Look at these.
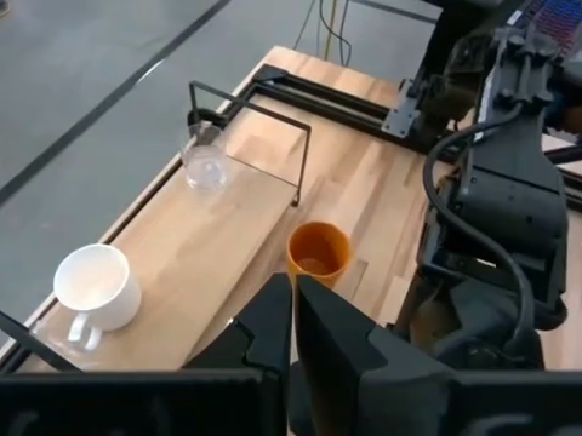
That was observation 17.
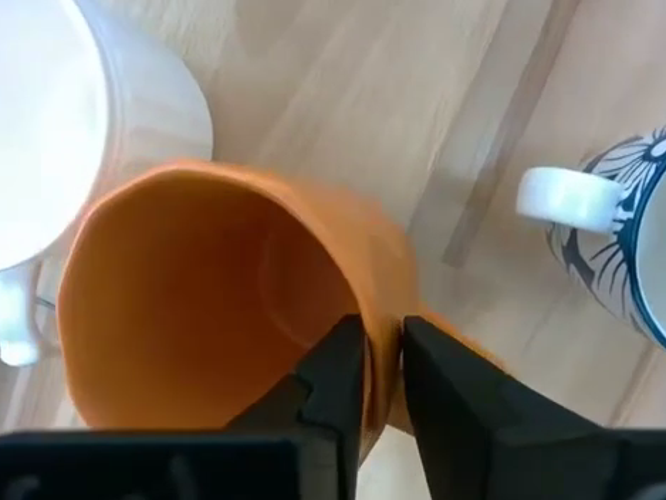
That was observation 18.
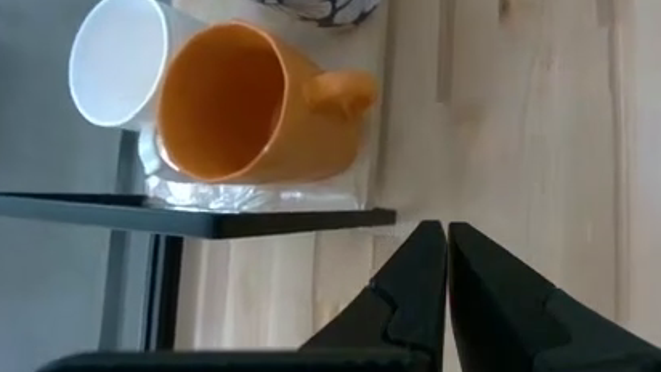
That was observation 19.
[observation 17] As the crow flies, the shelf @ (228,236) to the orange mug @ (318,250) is 14 cm.
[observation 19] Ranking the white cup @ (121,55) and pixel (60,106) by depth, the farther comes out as pixel (60,106).
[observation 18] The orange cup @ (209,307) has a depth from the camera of 16 cm.
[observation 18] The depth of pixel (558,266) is 24 cm.
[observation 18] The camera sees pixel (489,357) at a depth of 25 cm.
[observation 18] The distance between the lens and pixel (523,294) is 24 cm.
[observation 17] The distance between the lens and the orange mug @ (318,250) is 60 cm.
